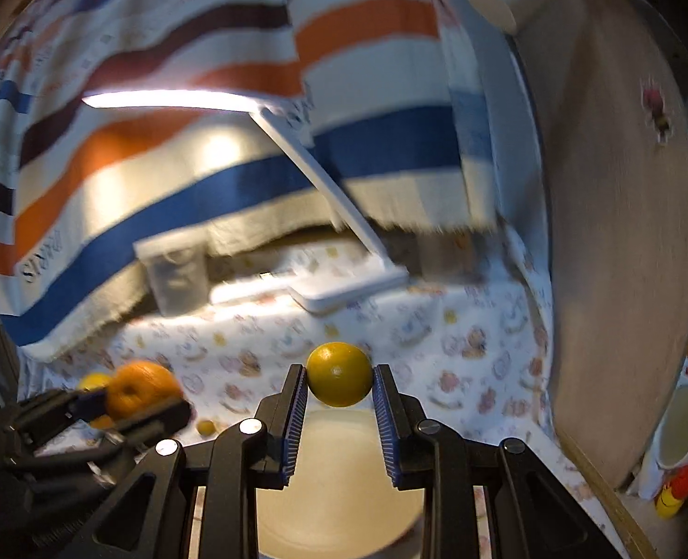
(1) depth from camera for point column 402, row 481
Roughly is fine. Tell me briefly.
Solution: The distance from the camera to point column 402, row 481 is 6 cm.
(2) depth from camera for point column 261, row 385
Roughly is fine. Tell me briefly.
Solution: The distance from the camera to point column 261, row 385 is 32 cm.
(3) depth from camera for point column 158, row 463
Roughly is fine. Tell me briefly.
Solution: The distance from the camera to point column 158, row 463 is 5 cm.
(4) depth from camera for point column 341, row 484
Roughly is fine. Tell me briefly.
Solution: The distance from the camera to point column 341, row 484 is 22 cm.
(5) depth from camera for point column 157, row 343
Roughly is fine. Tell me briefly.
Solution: The distance from the camera to point column 157, row 343 is 31 cm.
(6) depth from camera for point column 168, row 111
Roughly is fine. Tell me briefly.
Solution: The distance from the camera to point column 168, row 111 is 30 cm.
